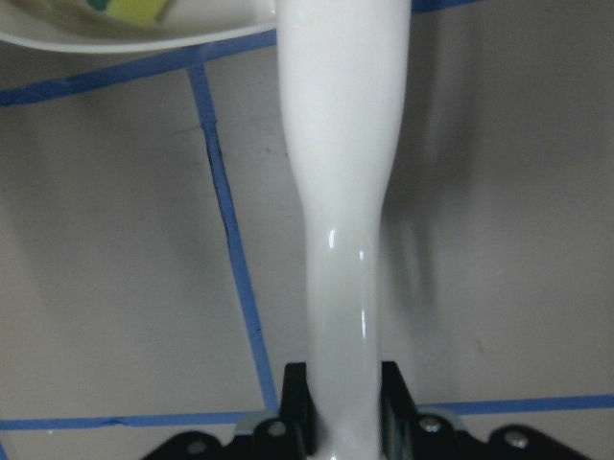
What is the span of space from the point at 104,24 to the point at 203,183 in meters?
0.097

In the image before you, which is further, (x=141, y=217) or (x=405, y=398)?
(x=141, y=217)

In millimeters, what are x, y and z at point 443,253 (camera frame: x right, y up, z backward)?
(77, -13, -253)

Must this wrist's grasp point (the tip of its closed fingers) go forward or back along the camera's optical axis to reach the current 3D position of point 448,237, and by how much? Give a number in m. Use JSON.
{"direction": "forward", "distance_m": 0.089}

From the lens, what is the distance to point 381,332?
0.901ft

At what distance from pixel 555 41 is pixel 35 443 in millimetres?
446

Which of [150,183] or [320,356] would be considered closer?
[320,356]

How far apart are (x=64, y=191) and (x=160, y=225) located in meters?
0.064

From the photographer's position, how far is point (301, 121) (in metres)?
0.135

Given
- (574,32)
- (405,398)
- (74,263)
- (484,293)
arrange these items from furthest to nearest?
(74,263) > (484,293) > (574,32) > (405,398)

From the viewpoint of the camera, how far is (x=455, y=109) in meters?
0.228

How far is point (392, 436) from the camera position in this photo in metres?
0.131

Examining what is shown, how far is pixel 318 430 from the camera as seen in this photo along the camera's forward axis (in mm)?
135

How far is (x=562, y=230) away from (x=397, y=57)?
16.1cm

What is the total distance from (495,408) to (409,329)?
0.077 metres

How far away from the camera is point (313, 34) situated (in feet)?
0.425

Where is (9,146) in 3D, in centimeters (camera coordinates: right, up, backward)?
(-18.3, 5.2, -27.2)

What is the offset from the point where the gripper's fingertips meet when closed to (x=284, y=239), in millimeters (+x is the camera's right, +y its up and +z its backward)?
(-26, 53, -104)

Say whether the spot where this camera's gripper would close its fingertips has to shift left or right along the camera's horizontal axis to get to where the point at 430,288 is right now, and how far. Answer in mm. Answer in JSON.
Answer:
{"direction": "right", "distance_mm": 59}

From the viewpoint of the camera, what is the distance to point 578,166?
22.8 centimetres

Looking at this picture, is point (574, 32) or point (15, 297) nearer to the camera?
point (574, 32)

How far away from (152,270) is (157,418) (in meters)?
0.118

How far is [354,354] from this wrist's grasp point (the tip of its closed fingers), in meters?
0.032

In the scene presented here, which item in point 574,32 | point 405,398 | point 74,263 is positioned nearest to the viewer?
point 405,398

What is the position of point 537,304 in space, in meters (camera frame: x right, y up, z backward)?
(0.131, -0.042, -0.254)

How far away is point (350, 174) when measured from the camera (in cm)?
13.4

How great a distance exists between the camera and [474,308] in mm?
261
